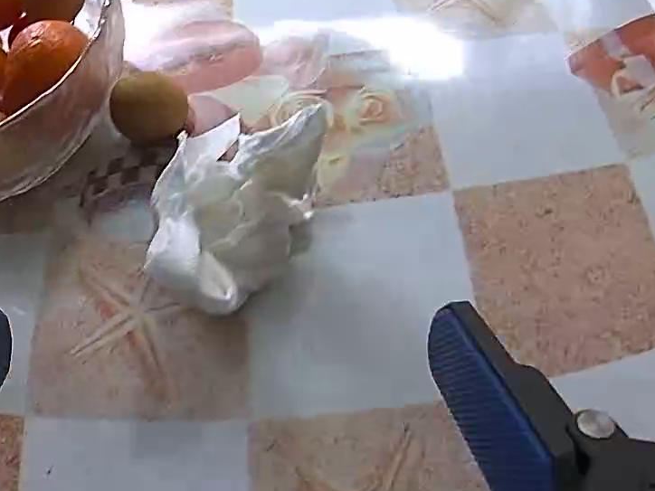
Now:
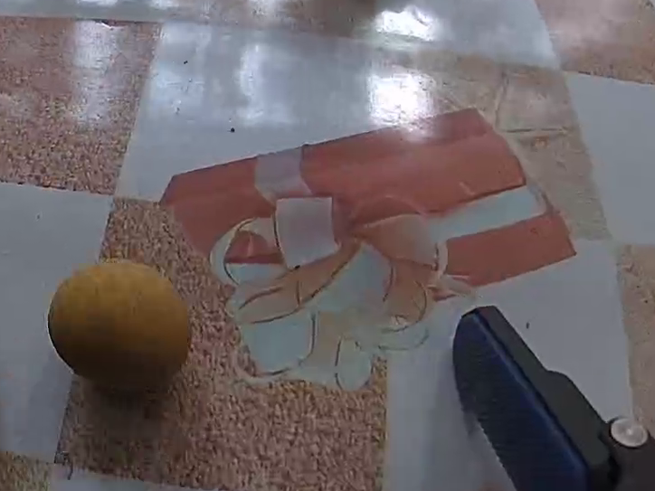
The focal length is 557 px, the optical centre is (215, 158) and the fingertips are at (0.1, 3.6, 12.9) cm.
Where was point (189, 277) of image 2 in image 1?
out of view
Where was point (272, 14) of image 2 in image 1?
[131, 394]
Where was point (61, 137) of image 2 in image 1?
out of view
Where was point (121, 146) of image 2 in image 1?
out of view
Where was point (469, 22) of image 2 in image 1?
[372, 348]
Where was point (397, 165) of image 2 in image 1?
out of view
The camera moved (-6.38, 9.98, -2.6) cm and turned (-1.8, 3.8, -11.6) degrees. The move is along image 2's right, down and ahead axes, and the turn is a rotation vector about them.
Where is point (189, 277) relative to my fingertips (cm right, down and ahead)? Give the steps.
Same point in image 1: out of view, so can't triangulate
Estimated depth ~ 12.1 cm
Right of the camera = (x - centre x) * depth / focal length = (189 - 215) * 12.1 / 557 = -0.6 cm
Down from the camera = (y - centre y) * depth / focal length = (277 - 158) * 12.1 / 557 = 2.6 cm
From the fingertips = (right, down, depth) - fingertips = (-0.6, 2.6, 12.1) - (0.1, 3.6, 12.9) = (-0.7, -1.0, -0.8) cm
Would closing now pinch that exact spot? maybe
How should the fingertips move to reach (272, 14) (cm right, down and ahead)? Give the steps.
Same point in image 1: (131, 394)
Lens distortion: significant, but it mostly cancels in the depth
With the camera's turn undone = (131, 394) rotated by (1.8, -3.8, 11.6) degrees = (50, 352)
Shift in y = 352 - 14 = 338 px
Pixels from centre = 352 - 158 = 194 px
Depth = (focal length * move down - pixels from centre * move ahead) / shift = (557 * 9.98 - 194 * (-2.6)) / 338 = (5558.86 - (-504.4)) / 338 = 6063.26 / 338 = 17.9 cm
Right of the camera = (x - centre x) * depth / focal length = (272 - 215) * 17.9 / 557 = 1.8 cm
Down from the camera = (y - centre y) * depth / focal length = (14 - 158) * 17.9 / 557 = -4.6 cm
From the fingertips = (right, down, depth) - fingertips = (1.8, -4.6, 17.9) - (0.1, 3.6, 12.9) = (1.7, -8.2, 5.0) cm
Would closing now pinch that exact spot? no
